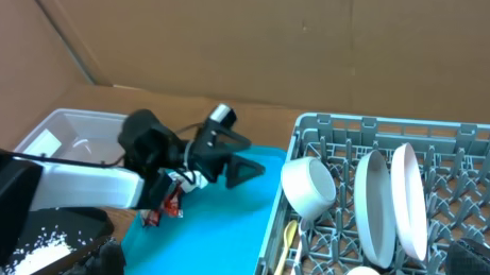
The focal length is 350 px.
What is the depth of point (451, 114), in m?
0.776
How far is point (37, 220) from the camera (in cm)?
76.7
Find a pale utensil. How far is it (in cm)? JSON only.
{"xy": [290, 229], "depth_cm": 63.2}
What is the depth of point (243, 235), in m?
0.679
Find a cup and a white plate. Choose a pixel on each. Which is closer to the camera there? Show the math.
Cup: pixel (306, 178), depth ≈ 59.0 cm
White plate: pixel (370, 217), depth ≈ 51.6 cm
Compare the depths: 51.6 < 59.0
Closer to the camera: white plate
